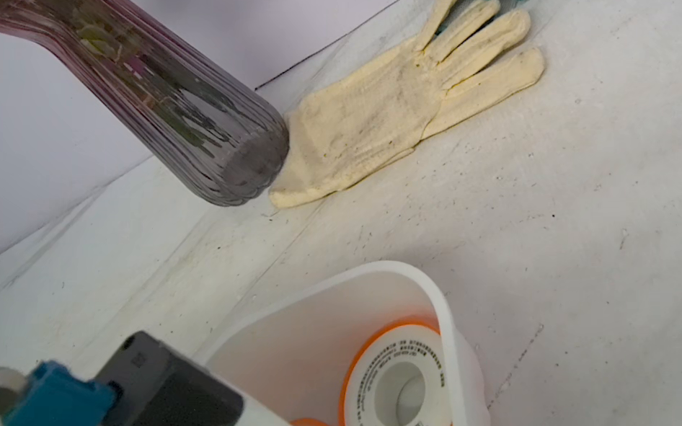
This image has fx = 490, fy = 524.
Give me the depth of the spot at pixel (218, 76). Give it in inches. 17.7in
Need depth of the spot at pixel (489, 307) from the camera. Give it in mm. 269mm
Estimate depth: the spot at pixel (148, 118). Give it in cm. 42.9cm
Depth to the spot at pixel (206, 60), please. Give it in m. 0.447m
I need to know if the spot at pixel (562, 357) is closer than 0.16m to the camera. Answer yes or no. no
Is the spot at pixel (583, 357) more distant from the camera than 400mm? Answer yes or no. no
